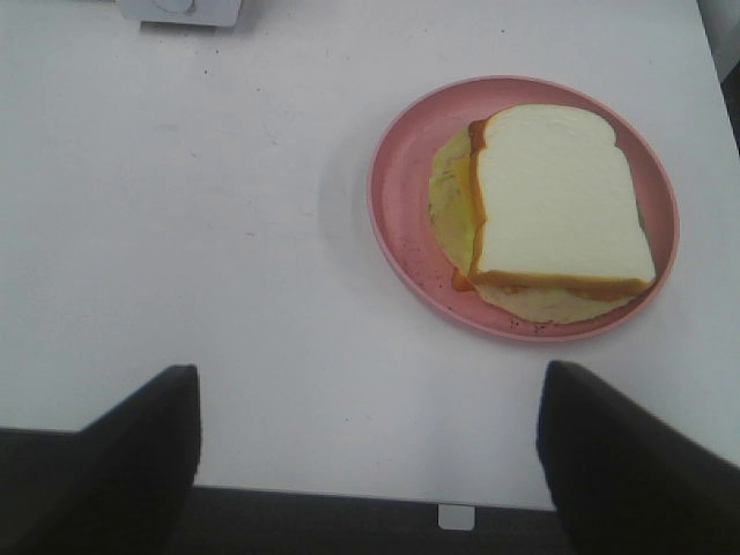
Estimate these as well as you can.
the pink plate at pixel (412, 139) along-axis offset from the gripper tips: 333 millimeters
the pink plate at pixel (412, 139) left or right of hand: right
